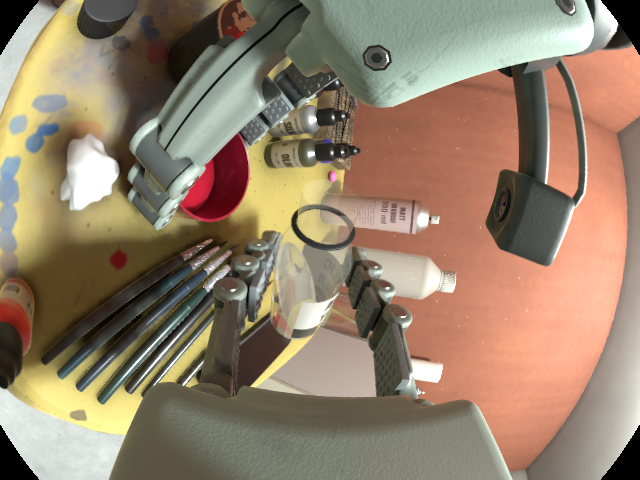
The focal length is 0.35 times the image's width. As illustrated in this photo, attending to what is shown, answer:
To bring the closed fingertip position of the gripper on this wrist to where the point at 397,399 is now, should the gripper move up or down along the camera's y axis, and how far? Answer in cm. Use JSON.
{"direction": "down", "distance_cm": 2.4}

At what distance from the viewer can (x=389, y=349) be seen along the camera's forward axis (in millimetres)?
80

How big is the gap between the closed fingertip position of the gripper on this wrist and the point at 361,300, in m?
0.046

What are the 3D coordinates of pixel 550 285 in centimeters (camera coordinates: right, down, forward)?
(125.6, 24.8, 72.5)

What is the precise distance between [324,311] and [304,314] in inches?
0.65

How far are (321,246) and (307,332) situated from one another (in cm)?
10.5

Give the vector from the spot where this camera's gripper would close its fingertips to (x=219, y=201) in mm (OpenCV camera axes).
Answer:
(-68, -44, 0)

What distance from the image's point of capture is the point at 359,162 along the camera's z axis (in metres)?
1.175

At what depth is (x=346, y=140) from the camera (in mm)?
376

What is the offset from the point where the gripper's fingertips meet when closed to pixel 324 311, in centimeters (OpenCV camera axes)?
(0.8, 3.7, 1.2)

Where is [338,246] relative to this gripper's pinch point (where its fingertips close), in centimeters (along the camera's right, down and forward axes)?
(1.5, -1.3, -3.2)

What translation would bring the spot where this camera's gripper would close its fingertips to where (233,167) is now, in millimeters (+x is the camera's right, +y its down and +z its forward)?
(-58, -70, 0)

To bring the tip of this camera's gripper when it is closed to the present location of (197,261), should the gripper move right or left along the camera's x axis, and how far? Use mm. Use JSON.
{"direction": "left", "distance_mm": 90}

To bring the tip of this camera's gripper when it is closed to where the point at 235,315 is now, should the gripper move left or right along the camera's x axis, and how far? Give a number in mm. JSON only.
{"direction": "left", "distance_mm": 26}

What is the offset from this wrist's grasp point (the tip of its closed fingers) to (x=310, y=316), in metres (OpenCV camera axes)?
(-0.002, 0.040, 0.008)

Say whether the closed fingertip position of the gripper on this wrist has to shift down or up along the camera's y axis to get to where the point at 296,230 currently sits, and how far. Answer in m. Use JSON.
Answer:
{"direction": "up", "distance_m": 0.021}

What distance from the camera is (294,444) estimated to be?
0.027m

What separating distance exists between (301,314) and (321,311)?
15 millimetres

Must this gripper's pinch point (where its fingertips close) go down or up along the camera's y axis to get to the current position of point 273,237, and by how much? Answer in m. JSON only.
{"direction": "up", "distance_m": 0.018}

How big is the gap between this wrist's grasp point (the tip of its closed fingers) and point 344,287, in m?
1.107
